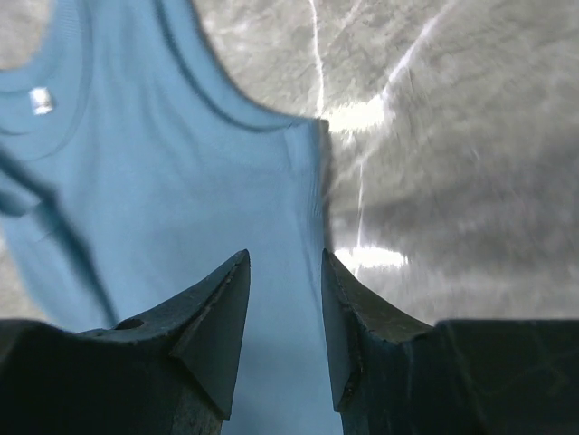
- Can you tell me the distance from the gripper's fingers to the blue cloth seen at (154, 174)?
- 4.6 in
